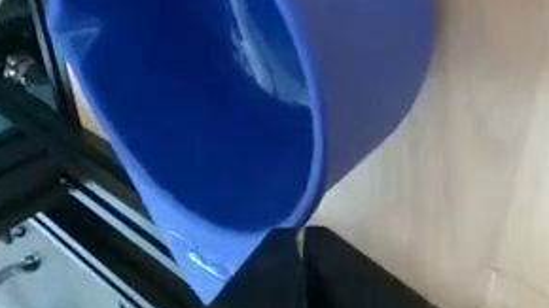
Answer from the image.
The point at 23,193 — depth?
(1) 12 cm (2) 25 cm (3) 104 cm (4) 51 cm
2

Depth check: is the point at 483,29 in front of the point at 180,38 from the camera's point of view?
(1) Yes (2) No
1

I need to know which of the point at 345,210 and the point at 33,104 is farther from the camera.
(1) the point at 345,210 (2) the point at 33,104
2

